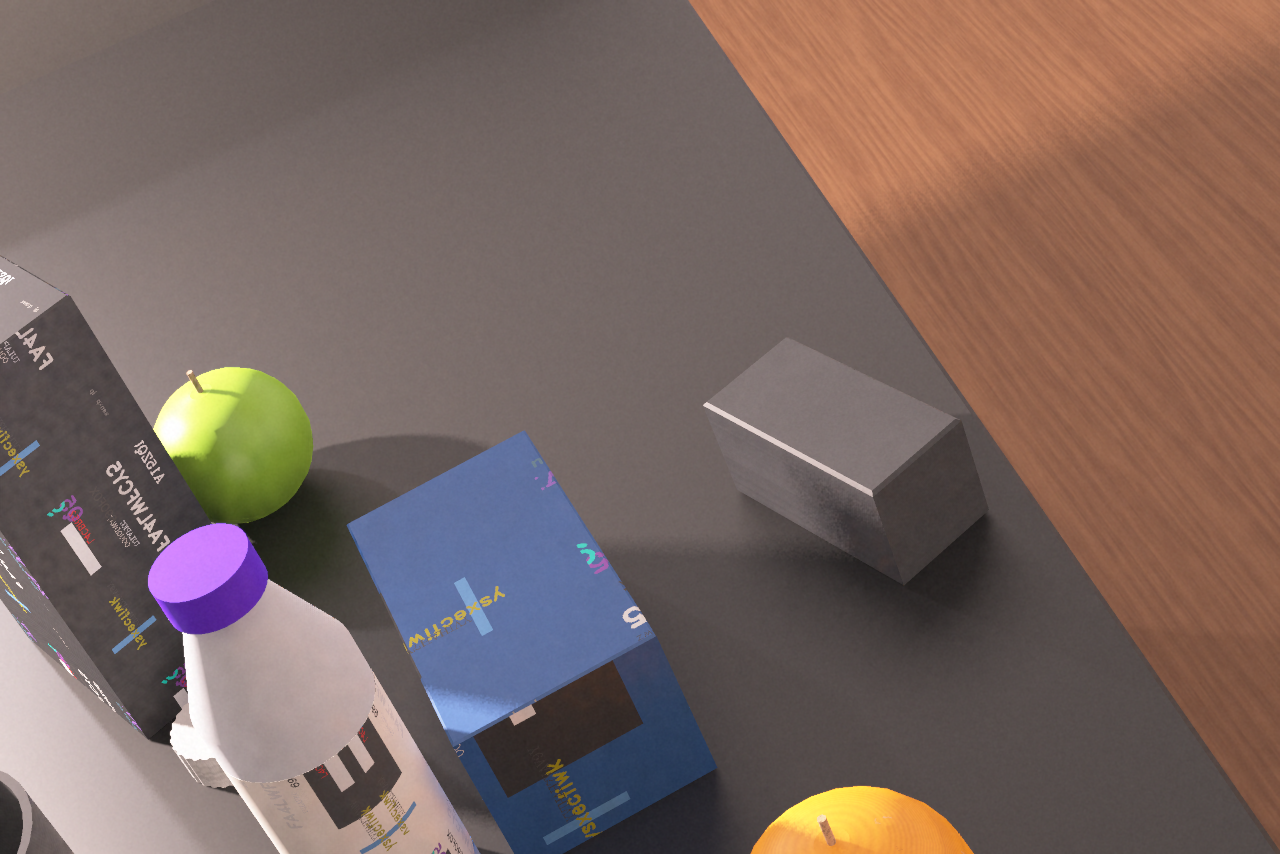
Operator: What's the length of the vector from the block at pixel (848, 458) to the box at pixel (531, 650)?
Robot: Estimated: 12.8 cm.
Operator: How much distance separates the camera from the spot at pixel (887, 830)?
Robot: Maybe 57.6 cm.
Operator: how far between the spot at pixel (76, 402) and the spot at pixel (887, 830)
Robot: Roughly 32.1 cm.
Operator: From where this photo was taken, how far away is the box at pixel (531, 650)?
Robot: Roughly 66.9 cm from the viewpoint.
